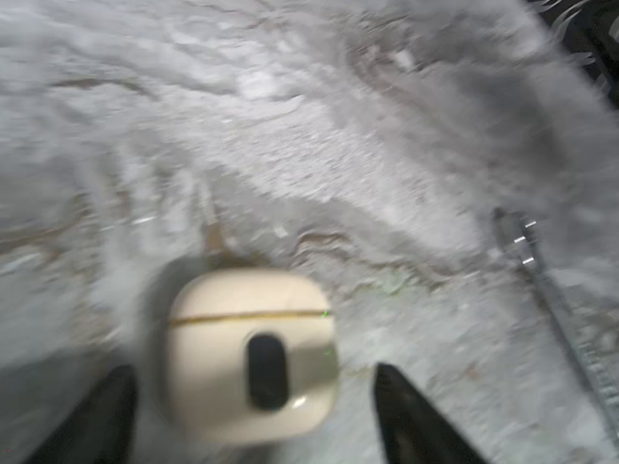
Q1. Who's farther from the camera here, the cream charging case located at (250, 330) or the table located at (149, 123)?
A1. The table.

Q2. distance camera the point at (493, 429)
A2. About 16.8cm.

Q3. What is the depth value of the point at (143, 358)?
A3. About 10.2cm.

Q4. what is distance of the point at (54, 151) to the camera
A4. About 10.4cm.

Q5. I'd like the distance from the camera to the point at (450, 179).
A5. About 21.9cm.

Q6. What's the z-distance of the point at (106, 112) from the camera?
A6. About 11.8cm.

